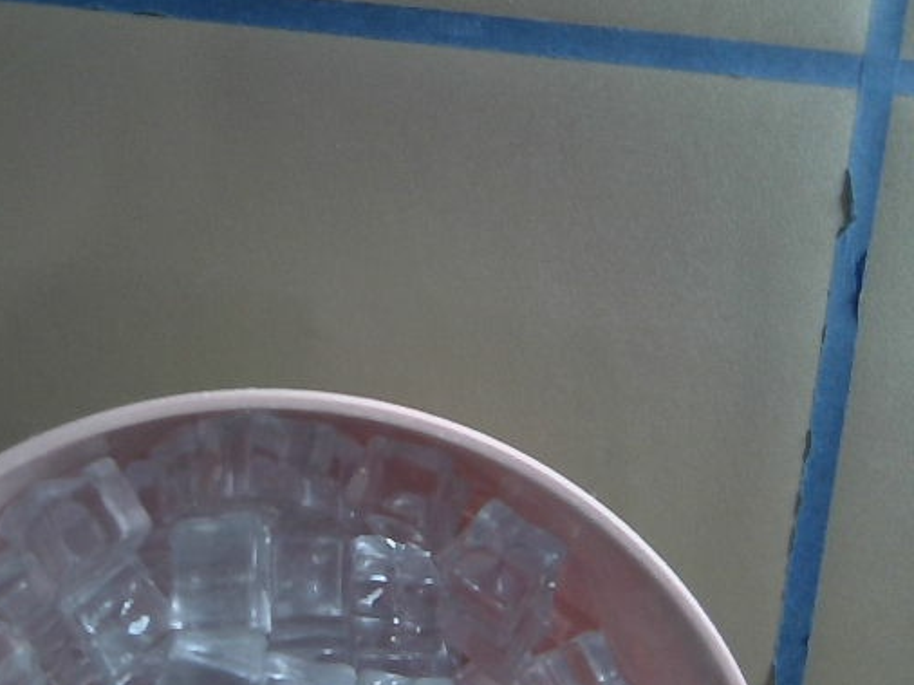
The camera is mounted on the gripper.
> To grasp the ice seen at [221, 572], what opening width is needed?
2.3 centimetres.
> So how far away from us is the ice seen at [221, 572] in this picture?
19.5 centimetres.
